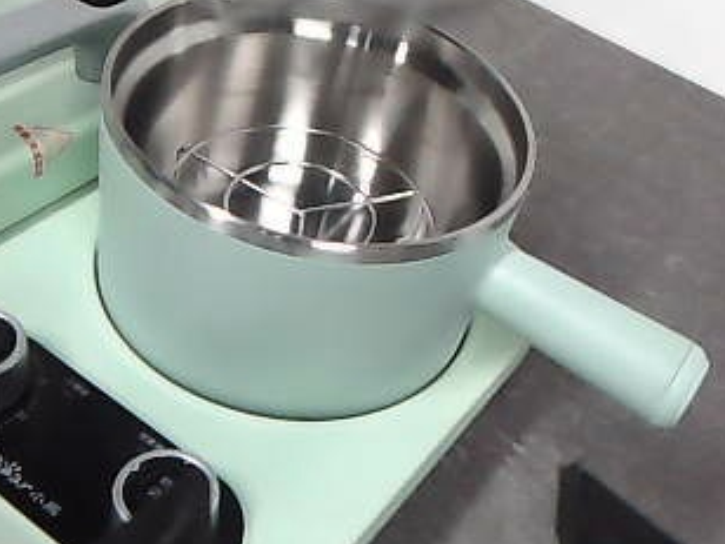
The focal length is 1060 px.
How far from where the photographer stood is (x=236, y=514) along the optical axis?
1.147 ft

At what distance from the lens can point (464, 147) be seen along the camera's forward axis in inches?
16.26

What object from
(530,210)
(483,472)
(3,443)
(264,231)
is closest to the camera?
(264,231)

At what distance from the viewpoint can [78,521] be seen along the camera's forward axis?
336 millimetres

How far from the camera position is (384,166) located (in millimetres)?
435

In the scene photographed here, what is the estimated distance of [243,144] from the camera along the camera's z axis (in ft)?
1.414

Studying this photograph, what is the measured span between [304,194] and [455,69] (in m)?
0.078

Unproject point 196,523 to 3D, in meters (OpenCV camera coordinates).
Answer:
(-0.017, 0.026, 0.111)

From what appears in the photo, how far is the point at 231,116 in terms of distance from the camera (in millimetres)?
430

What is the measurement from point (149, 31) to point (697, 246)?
34.8 cm

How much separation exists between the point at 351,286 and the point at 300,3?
0.474ft

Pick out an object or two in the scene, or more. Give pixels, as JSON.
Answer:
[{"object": "wire rack", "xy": [307, 201]}]

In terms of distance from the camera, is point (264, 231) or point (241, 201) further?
point (241, 201)

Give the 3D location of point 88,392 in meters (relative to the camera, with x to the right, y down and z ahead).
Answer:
(-0.095, 0.042, 0.373)

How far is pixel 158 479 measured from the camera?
33.2 cm

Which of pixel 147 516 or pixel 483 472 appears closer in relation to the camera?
pixel 147 516

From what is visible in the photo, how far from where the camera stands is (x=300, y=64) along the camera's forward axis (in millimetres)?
437

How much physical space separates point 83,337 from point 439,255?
0.139 meters
